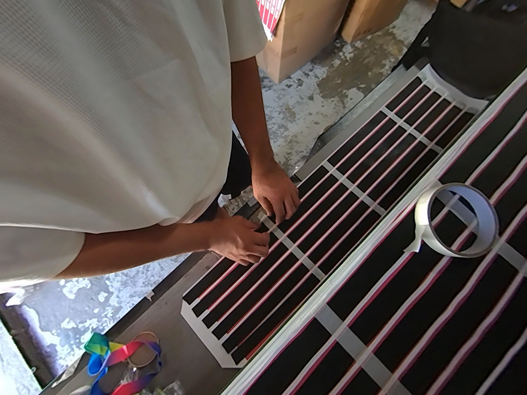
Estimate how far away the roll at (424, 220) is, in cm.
25.6
